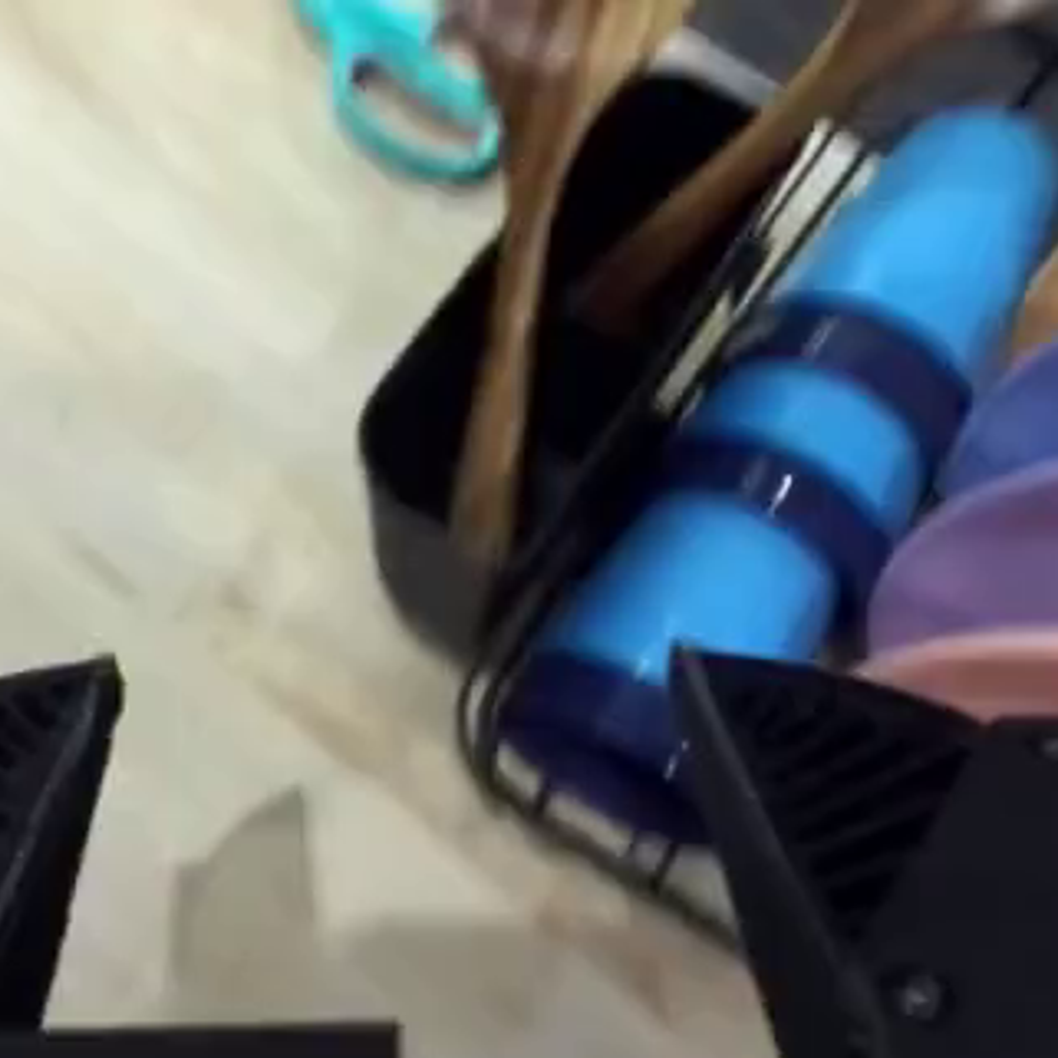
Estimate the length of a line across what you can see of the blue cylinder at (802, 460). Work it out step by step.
Actual size ≈ 26.3 cm
Opposite edges: (587, 796), (1022, 120)
Size in the image = √((1022 - 587)² + (796 - 120)²) = 804 px
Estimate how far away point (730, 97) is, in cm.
32.6
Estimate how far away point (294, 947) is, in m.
0.378
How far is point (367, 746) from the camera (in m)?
0.397
